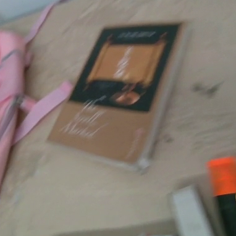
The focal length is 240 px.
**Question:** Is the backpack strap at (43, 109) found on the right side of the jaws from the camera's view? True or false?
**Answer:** False.

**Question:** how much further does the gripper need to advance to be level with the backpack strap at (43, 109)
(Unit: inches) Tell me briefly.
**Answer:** Approx. 10.3 inches.

